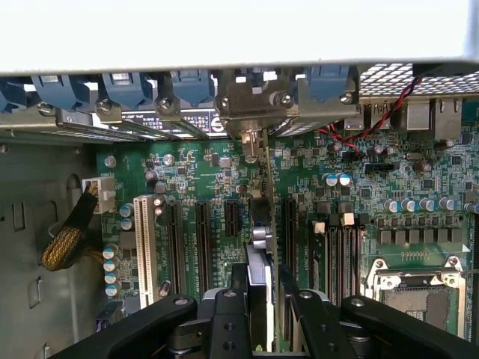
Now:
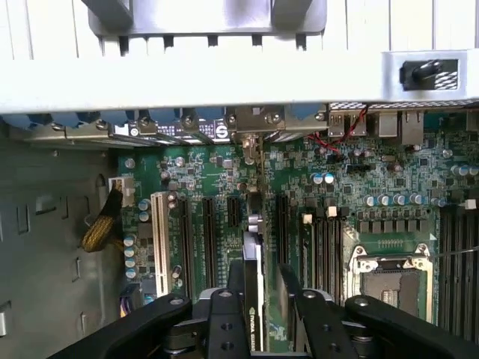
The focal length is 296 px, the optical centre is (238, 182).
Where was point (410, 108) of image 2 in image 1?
[448, 94]
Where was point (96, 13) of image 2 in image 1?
out of view
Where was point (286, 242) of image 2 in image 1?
[293, 254]
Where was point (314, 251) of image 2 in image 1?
[327, 265]
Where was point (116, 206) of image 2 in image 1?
[86, 214]
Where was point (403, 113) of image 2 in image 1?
[436, 101]
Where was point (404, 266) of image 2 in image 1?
[432, 283]
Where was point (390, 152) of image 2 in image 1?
[416, 148]
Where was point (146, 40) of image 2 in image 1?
hidden
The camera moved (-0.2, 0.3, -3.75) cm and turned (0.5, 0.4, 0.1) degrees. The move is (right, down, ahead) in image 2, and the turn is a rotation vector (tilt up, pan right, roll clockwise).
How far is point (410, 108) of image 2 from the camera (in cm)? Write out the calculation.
In image 1: (448, 94)
Lens distortion: small
With the camera's turn undone = (448, 94) rotated by (-0.5, -0.4, -0.1) degrees = (444, 97)
Shift in x = 444 − 410 = 34 px
Pixels from centre = 444 − 238 = 206 px
Depth = (focal length × move right − pixels from centre × move ahead) / shift = (296 × (-0.2) − 206 × (-3.75)) / 34 = (-59.2 − (-772.5)) / 34 = 713.3 / 34 = 21.0 cm
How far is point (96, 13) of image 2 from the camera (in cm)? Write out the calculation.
In image 1: out of view, so can't triangulate
Depth by eye ≈ 23.4 cm
